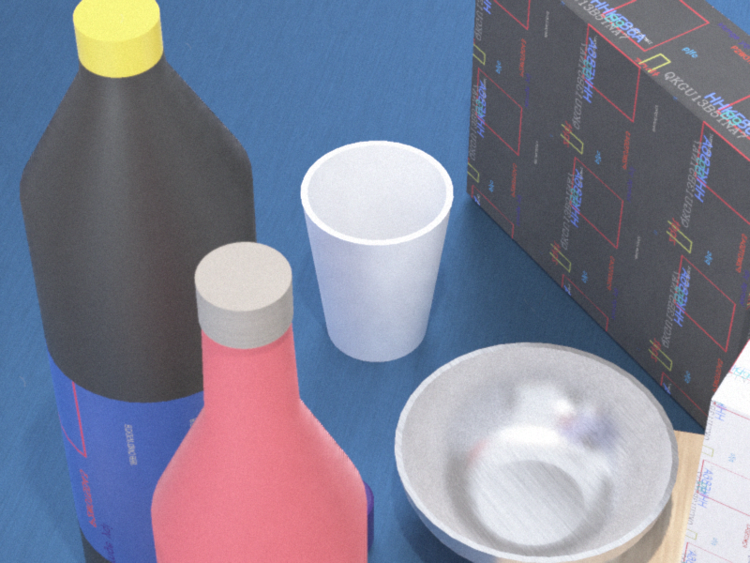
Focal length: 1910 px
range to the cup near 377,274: 913 mm.
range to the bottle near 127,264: 692 mm.
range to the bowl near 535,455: 920 mm.
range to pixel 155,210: 687 mm.
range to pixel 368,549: 886 mm.
